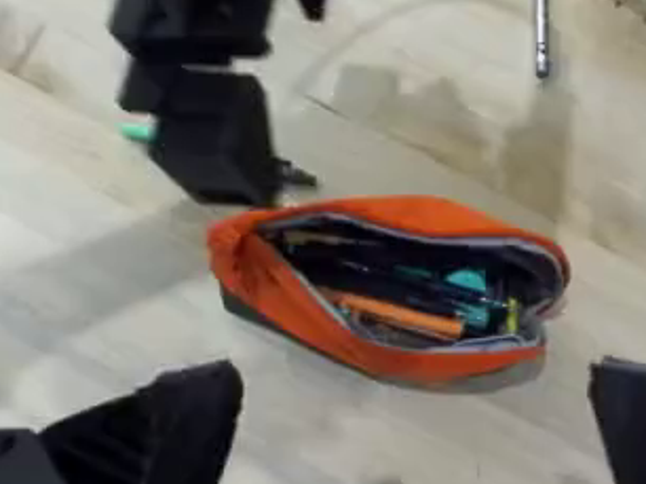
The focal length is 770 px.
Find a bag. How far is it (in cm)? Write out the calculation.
Location: (391, 284)
Opposite edges: (215, 223), (546, 334)
Apparent size = √((546 - 215)² + (334 - 223)²) = 349 px
Actual size ≈ 22.1 cm
Distance = focal length · actual size / apparent size = 770 · 22.1 / 349 = 48.8 cm
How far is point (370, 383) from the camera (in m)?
0.523
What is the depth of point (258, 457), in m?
0.510
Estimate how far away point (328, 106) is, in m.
0.567
